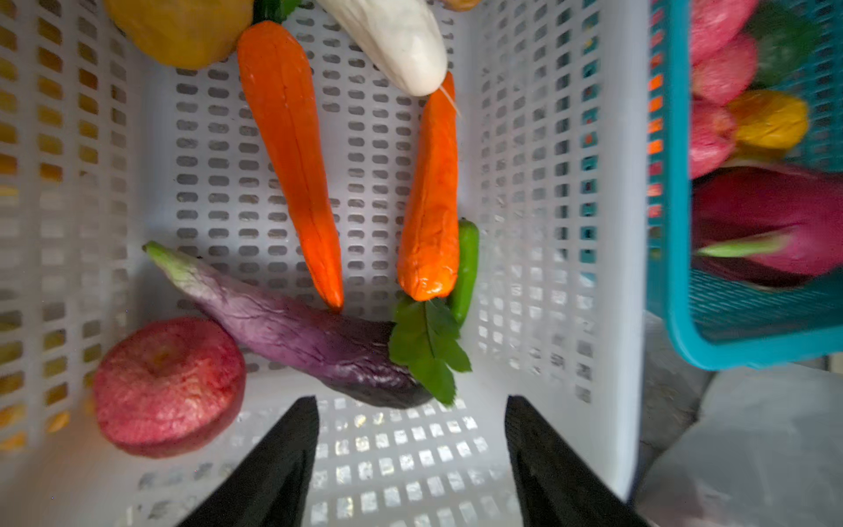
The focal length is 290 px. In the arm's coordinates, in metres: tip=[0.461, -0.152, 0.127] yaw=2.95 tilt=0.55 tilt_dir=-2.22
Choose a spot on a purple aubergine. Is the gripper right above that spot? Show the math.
Purple aubergine: at (332, 346)
Going straight down, the gripper lands at: (379, 353)
Error right in the image ≈ -0.024 m
Error up in the image ≈ 0.004 m
Image right, in the arm's axes = (cos(yaw), sin(yaw)) = (cos(2.95), sin(2.95)) = (-0.982, 0.190)
Image up, in the arm's axes = (-sin(yaw), cos(yaw)) = (-0.190, -0.982)
Move = error right × image right + error up × image up = -0.024 × (-0.982, 0.190) + 0.004 × (-0.190, -0.982) = (0.023, -0.008) m
Target = tip + move = (0.461, -0.152) + (0.023, -0.008) = (0.484, -0.160) m
Length of the move = √(0.023² + (-0.008)²) = 0.024 m
Lined up (within 0.02 m)? 0.024 ≥ 0.02, so no
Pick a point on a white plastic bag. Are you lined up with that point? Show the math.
White plastic bag: at (692, 492)
Going straight down, the gripper lands at: (379, 353)
Error right in the image ≈ 0.278 m
Error up in the image ≈ -0.145 m
Image right, in the arm's axes = (cos(yaw), sin(yaw)) = (cos(2.95), sin(2.95)) = (-0.982, 0.190)
Image up, in the arm's axes = (-sin(yaw), cos(yaw)) = (-0.190, -0.982)
Move = error right × image right + error up × image up = 0.278 × (-0.982, 0.190) + (-0.145) × (-0.190, -0.982) = (-0.245, 0.195) m
Target = tip + move = (0.461, -0.152) + (-0.245, 0.195) = (0.216, 0.043) m
Length of the move = √((-0.245)² + 0.195²) = 0.313 m
Lined up (within 0.02 m)? 0.313 ≥ 0.02, so no
